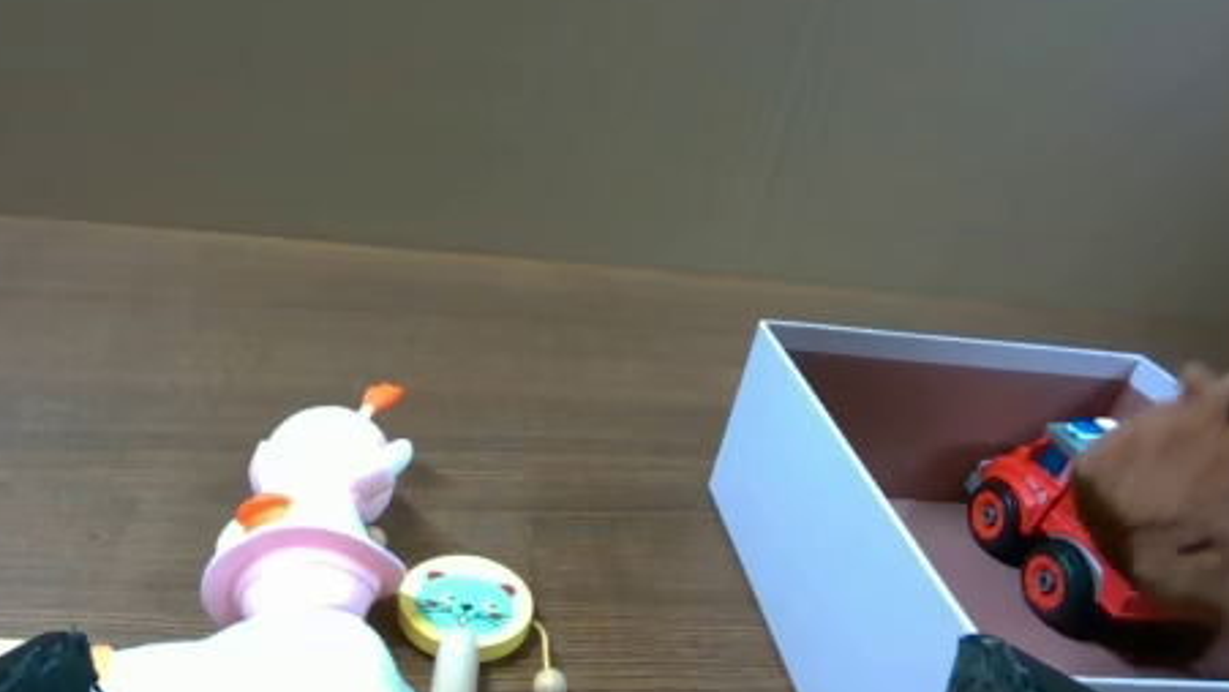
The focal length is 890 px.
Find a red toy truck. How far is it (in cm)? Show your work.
Location: (1028, 529)
Opposite edges: (1032, 445), (1088, 634)
Size in the image = sqrt((1088 - 1032)^2 + (634 - 445)^2) = 197 px
True size ≈ 8.2 cm
Depth = focal length * true size / size in the image = 890 * 8.2 / 197 = 37.0 cm
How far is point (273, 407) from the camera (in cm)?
43.4
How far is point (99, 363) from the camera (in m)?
0.447
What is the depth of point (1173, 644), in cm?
36.8
